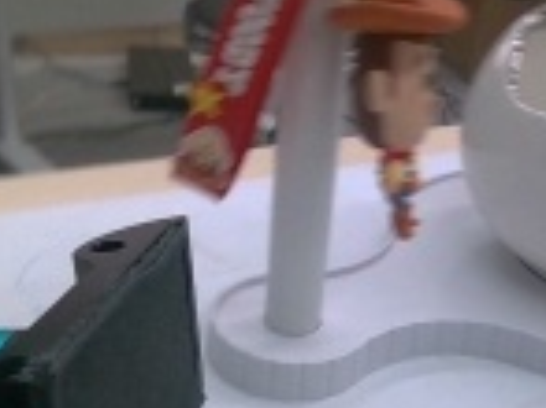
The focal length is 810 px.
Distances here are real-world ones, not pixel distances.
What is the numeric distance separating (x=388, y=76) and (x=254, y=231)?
0.16 meters

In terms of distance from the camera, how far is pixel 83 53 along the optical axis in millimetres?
2487

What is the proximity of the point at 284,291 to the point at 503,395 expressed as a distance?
0.287ft

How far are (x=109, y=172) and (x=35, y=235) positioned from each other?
83mm

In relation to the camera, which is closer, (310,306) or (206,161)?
(206,161)

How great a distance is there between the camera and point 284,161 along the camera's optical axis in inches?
10.30

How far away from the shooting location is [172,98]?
2264 millimetres

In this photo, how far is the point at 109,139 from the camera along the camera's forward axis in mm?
2067

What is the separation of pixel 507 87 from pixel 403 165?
0.09m

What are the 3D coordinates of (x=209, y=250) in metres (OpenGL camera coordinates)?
(-0.026, -0.021, -0.359)

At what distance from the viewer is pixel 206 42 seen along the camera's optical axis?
117.1 centimetres

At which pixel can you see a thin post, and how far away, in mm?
(302,187), 262 mm

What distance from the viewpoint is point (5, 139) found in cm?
190.0

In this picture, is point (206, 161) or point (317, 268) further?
point (317, 268)

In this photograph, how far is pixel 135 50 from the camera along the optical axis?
2.47 m

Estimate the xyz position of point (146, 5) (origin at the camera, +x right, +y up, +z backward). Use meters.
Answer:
(-0.293, 0.479, -2.082)

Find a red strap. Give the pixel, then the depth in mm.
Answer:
(269, 20), 221 mm

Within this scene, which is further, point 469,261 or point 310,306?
point 469,261

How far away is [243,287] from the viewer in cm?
31.1
